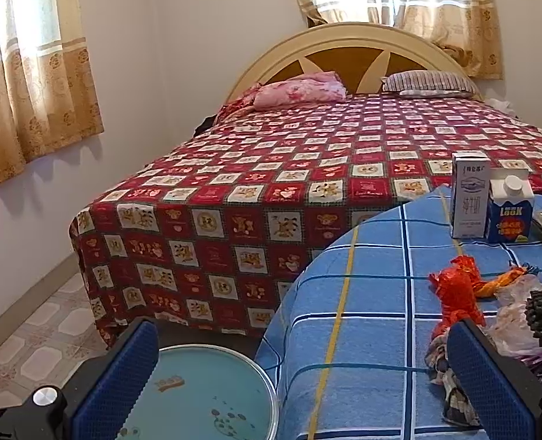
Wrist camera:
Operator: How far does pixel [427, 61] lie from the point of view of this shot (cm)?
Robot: Its depth is about 225.5 centimetres.
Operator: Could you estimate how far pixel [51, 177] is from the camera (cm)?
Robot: 174.1 centimetres or so.
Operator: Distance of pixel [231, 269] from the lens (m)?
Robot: About 0.937 metres from the camera.
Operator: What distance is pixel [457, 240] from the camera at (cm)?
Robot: 50.0 centimetres or so.
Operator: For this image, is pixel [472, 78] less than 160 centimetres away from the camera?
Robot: no
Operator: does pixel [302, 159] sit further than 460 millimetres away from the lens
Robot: yes
